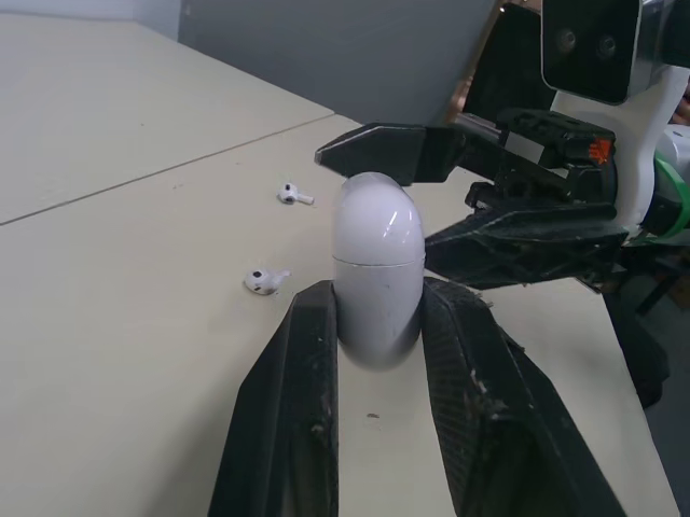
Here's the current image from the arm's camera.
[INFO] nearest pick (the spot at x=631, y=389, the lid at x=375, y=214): The lid at x=375, y=214
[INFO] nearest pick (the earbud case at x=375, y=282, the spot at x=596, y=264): The earbud case at x=375, y=282
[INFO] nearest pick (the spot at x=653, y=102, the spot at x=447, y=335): The spot at x=447, y=335
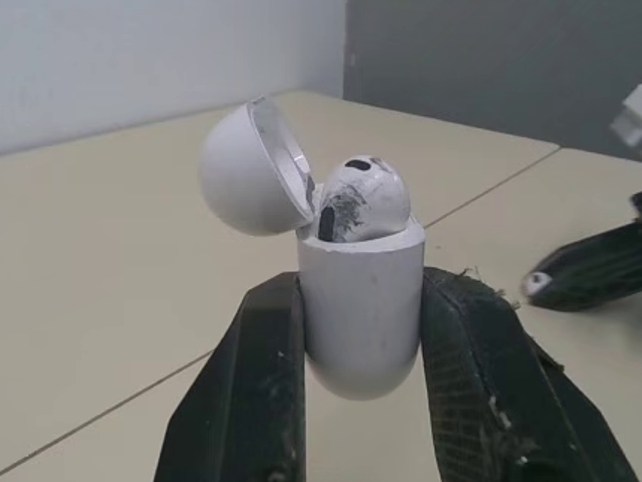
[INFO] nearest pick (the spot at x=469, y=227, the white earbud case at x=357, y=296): The white earbud case at x=357, y=296
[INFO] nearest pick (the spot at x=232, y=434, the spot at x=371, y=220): The spot at x=232, y=434
